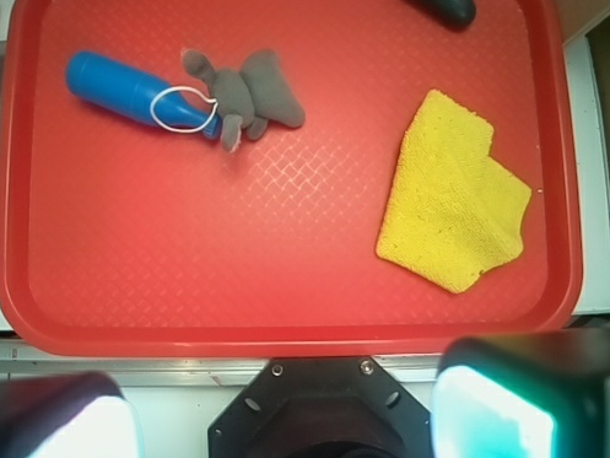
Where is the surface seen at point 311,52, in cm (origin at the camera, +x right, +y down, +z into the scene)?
(0.5, -12.9, 29.9)

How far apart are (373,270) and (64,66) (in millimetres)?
270

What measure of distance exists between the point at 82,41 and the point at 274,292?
0.234m

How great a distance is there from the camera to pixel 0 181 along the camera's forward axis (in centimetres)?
26.4

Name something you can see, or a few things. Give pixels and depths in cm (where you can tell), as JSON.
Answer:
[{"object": "red tray", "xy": [287, 310], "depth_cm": 27.7}, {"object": "yellow cloth", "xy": [452, 193], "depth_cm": 27.5}, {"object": "blue bottle", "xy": [128, 91], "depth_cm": 25.9}, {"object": "thin white ring", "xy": [182, 108]}, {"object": "grey plush toy", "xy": [250, 93], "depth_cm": 26.4}]

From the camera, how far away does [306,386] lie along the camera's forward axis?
25.9cm

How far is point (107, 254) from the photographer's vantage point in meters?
0.274

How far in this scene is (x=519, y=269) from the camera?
0.950ft

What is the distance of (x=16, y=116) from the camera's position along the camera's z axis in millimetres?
272

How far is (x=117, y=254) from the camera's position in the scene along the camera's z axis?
0.275 m

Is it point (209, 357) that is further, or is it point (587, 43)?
point (587, 43)

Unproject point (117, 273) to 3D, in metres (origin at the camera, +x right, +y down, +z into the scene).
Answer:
(-0.130, 0.030, 0.273)

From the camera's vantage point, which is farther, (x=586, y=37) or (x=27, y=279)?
(x=586, y=37)

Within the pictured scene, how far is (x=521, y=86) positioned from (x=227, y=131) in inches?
8.77

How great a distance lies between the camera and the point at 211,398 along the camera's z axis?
0.269m

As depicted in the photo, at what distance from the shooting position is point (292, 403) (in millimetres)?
251
